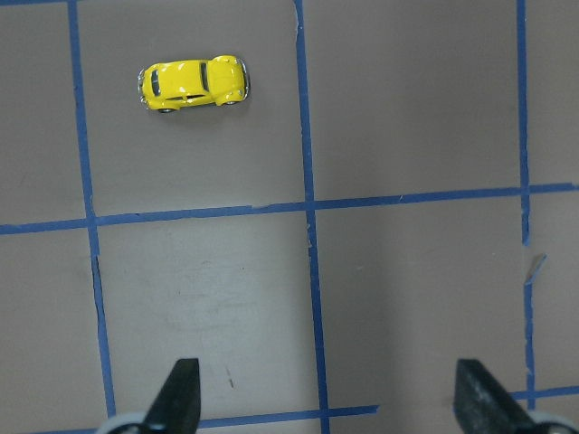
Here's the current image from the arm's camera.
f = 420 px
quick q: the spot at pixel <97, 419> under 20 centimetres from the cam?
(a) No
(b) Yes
(a)
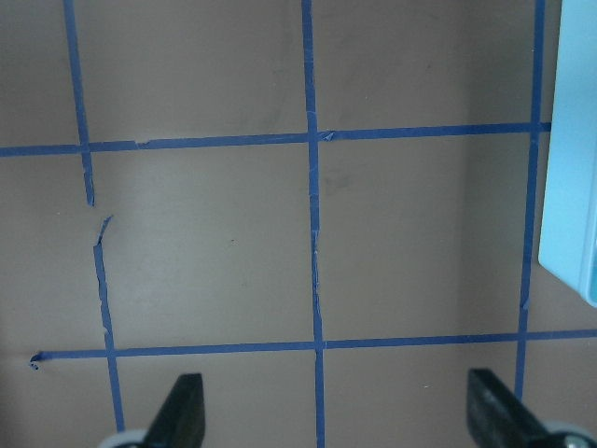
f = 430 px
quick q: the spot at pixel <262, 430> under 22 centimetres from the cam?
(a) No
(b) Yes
(a)
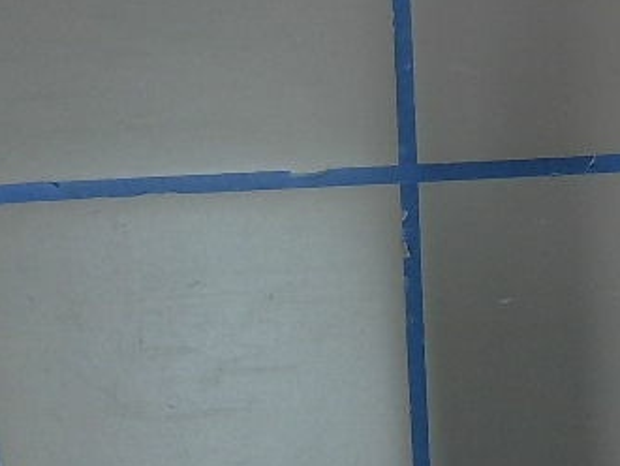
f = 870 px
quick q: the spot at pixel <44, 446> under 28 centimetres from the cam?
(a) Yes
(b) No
(b)
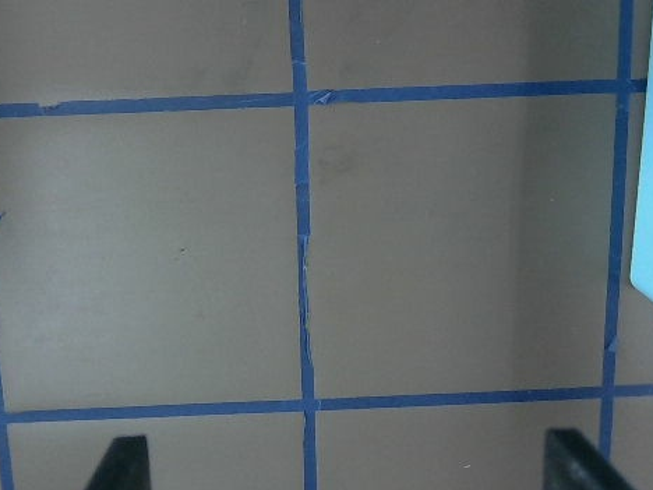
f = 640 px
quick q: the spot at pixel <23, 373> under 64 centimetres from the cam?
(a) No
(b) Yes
(b)
